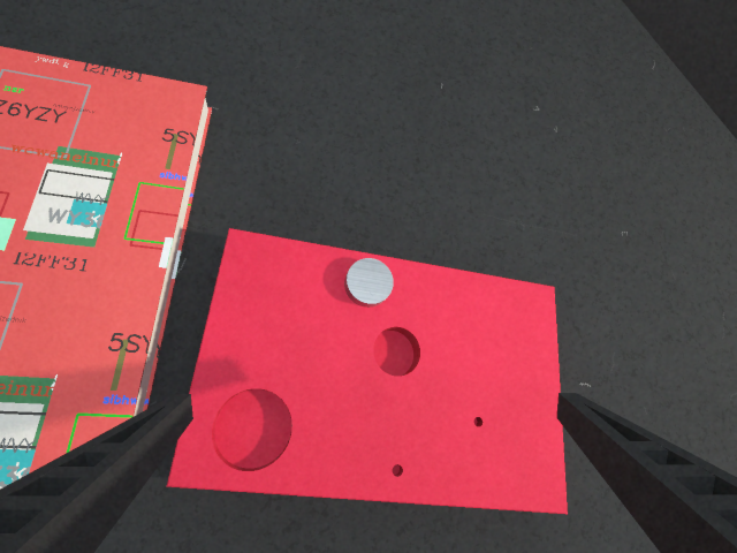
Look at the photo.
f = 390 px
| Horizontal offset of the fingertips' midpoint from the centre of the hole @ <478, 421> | 60 mm |
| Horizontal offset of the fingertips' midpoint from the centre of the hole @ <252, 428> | 37 mm |
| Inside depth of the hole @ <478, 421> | 5 mm |
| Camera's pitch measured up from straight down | 22° |
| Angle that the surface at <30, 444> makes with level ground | 0° |
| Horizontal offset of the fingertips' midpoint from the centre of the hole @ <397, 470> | 34 mm |
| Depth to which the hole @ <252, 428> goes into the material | 8 mm |
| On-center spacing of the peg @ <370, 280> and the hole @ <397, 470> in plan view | 79 mm |
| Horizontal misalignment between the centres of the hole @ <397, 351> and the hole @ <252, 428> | 67 mm |
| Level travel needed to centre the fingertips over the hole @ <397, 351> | 33 mm |
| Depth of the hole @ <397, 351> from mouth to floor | 10 mm |
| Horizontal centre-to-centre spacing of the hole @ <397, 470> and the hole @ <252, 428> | 61 mm |
